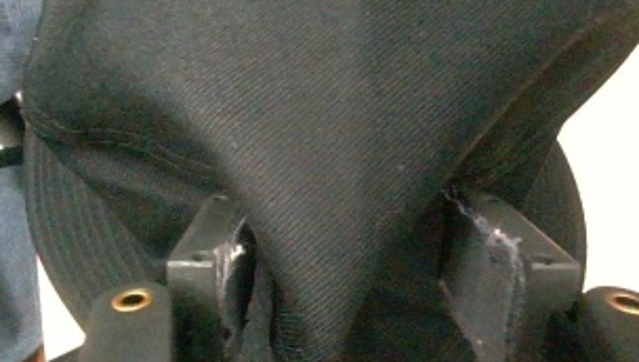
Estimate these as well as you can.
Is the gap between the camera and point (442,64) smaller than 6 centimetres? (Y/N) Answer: N
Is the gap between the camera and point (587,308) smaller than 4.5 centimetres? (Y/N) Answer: N
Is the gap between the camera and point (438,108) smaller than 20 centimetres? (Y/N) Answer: Y
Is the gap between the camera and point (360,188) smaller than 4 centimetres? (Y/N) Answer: N
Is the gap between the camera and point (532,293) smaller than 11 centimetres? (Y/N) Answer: Y
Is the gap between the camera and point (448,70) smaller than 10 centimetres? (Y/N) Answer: Y
